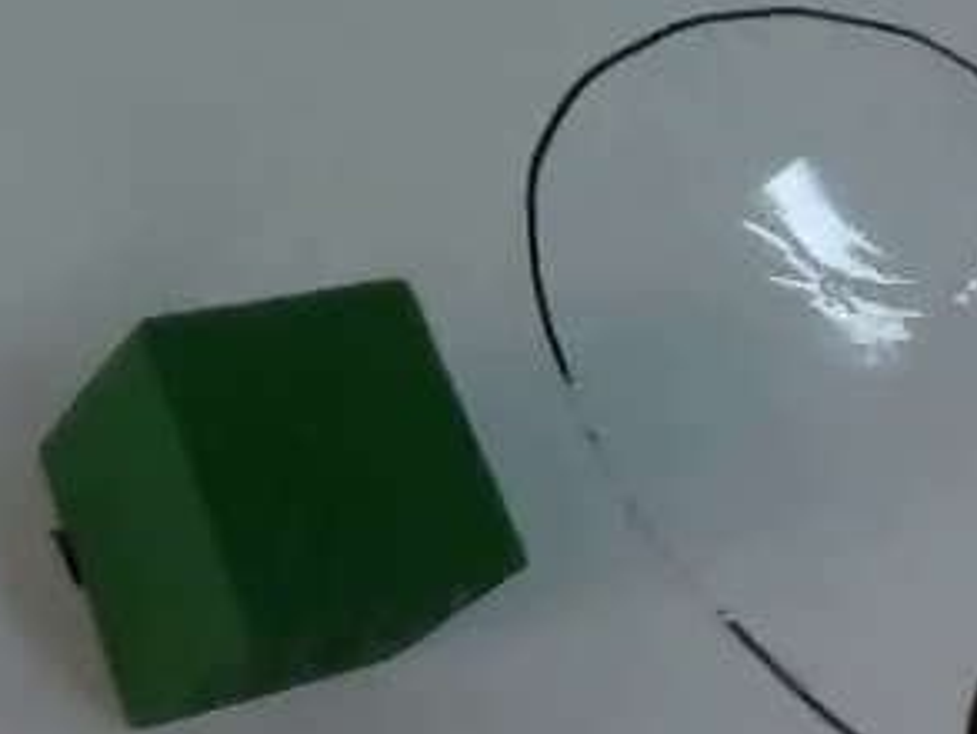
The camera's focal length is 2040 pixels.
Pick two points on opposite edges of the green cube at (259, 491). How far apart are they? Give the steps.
True size ~ 6.7 cm
Edges: (72, 560), (464, 416)
Size in pixels = sqrt((464 - 72)**2 + (560 - 416)**2) = 418 px
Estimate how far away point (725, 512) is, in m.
0.397
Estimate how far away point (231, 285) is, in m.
0.376
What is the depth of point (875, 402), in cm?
42.9
